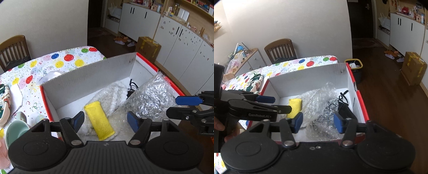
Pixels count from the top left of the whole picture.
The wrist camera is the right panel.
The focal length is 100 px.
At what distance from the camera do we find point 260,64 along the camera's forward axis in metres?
1.21

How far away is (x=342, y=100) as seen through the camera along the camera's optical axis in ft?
1.04

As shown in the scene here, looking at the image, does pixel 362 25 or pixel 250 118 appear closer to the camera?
pixel 250 118

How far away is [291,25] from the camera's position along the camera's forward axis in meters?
0.96

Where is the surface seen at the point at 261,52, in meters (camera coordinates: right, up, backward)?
(-0.841, 0.567, -1.186)

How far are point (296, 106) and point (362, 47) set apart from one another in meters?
2.30

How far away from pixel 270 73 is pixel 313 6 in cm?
88.9

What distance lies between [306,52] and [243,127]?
1.15 m

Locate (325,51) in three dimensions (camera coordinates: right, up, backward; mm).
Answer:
(85, 521, -1229)

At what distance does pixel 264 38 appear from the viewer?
3.421 ft

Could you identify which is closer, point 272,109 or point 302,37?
point 272,109

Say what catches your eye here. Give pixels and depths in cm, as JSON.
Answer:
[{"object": "yellow cloth", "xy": [295, 107], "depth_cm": 29.8}, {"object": "wooden chair", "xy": [281, 49], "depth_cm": 117.4}]

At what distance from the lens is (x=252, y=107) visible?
0.13 metres

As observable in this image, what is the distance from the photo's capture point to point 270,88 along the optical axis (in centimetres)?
32.8

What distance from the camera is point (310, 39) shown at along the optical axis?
110.6 cm

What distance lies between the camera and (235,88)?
56.3cm

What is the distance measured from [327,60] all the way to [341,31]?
0.79 metres

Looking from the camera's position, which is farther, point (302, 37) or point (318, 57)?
point (302, 37)
